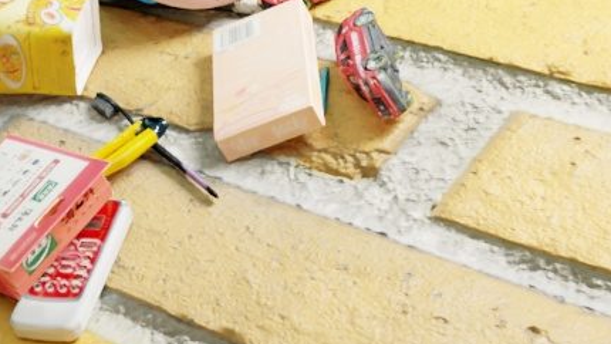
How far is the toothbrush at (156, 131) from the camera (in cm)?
105.8
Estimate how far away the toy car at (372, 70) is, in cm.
103.9
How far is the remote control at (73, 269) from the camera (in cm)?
96.2
